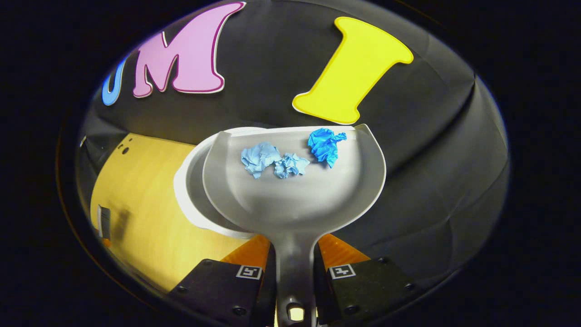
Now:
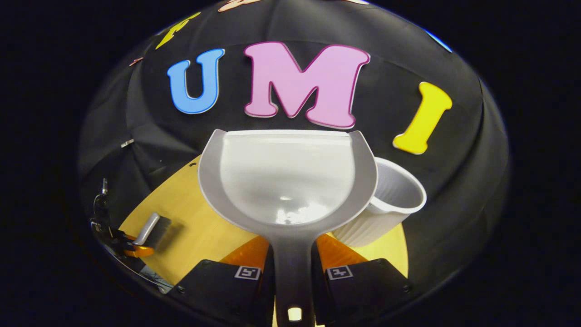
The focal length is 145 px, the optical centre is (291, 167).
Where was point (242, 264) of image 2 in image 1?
on the gripper
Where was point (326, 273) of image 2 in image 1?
on the gripper
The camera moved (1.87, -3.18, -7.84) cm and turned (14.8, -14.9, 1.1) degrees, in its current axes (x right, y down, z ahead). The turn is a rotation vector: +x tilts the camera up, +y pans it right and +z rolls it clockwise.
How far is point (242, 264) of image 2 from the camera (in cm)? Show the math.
In image 1: it moves with the camera, so can't triangulate
Depth ≈ 7.6 cm
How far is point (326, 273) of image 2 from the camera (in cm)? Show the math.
In image 1: it moves with the camera, so can't triangulate
Depth ≈ 6.2 cm
